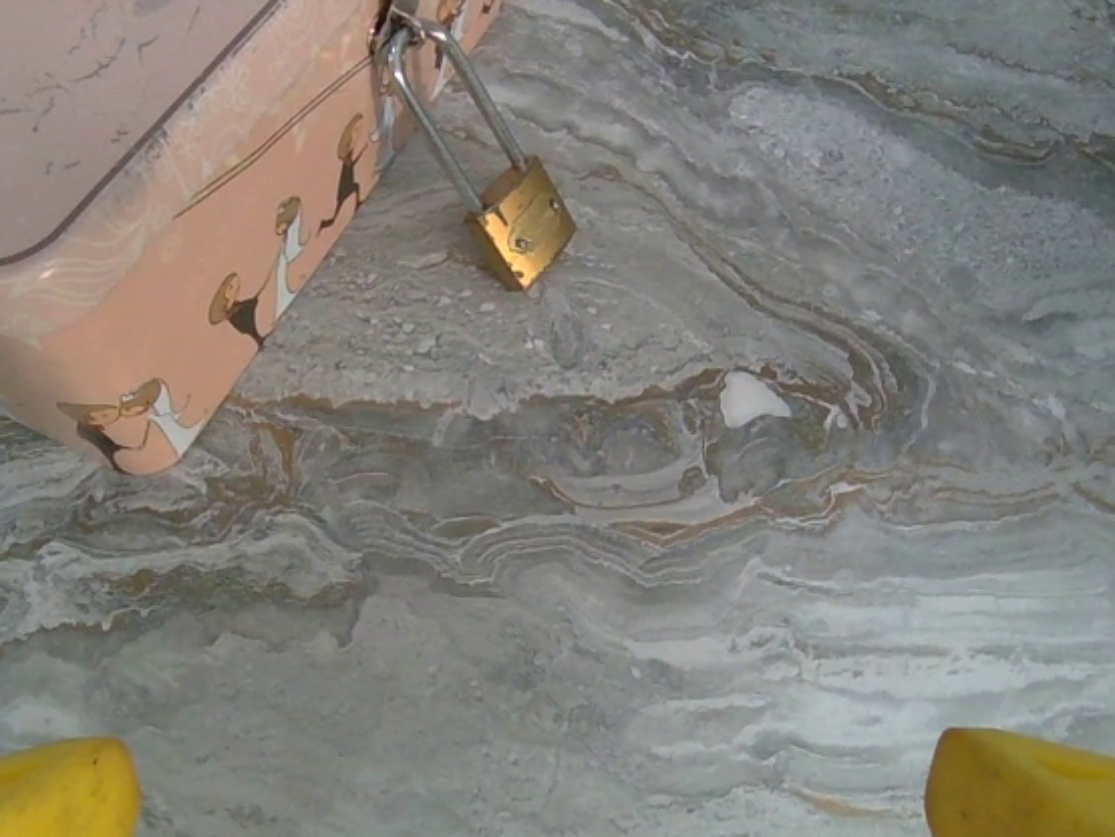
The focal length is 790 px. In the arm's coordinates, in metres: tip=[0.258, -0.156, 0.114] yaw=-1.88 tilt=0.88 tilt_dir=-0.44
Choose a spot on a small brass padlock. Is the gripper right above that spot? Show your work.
Small brass padlock: pixel (522, 224)
Where the gripper would land: (460, 809)
Gap right in the image ~ 0.011 m
Gap up in the image ~ 0.153 m
Image right, in the arm's axes = (cos(yaw), sin(yaw)) = (cos(-1.88), sin(-1.88)) = (-0.304, -0.953)
Image up, in the arm's axes = (-sin(yaw), cos(yaw)) = (0.953, -0.304)
Move = gap right * image right + gap up * image up = 0.011 * (-0.304, -0.953) + 0.153 * (0.953, -0.304) = (0.142, -0.057) m
New position = tip + move = (0.258, -0.156) + (0.142, -0.057) = (0.400, -0.213) m
Distance to move = sqrt(0.142**2 + (-0.057)**2) = 0.153 m
Lined up (within 0.02 m)? 0.153 >= 0.02, so no
